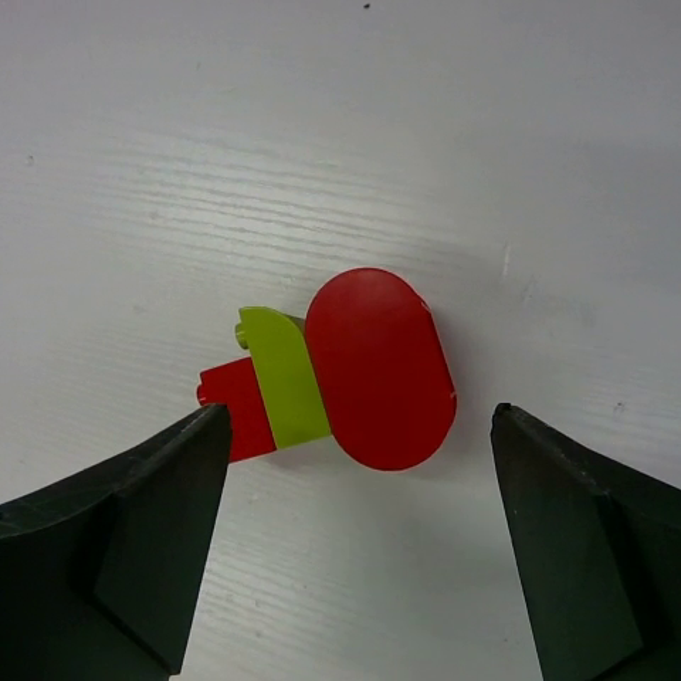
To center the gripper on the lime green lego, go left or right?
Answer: left
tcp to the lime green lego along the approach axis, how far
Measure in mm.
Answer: 35
